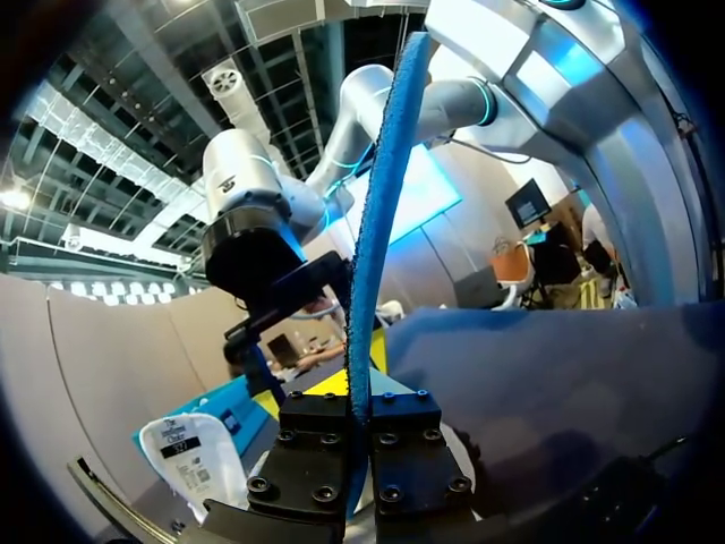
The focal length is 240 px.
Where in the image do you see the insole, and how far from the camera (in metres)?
(380,226), 0.064 metres

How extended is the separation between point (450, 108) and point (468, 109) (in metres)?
0.054

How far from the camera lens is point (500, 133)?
408 millimetres

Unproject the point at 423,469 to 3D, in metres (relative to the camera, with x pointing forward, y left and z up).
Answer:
(0.049, -0.017, -0.053)

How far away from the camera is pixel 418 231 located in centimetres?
211.1

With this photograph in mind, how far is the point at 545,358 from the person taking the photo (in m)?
0.213

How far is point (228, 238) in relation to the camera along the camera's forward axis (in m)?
0.137

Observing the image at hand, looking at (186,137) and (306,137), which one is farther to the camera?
(306,137)

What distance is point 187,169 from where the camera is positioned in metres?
3.739

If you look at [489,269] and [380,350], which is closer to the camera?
[380,350]

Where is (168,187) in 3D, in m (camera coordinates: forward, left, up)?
(3.389, 3.852, 1.801)

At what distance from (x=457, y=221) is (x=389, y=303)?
3.168 ft

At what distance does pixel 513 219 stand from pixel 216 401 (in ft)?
9.323

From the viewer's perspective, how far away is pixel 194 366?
187.7cm

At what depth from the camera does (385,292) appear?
7.043 ft

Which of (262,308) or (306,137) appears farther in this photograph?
(306,137)

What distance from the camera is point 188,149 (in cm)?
341.0

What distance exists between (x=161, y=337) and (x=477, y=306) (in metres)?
2.697
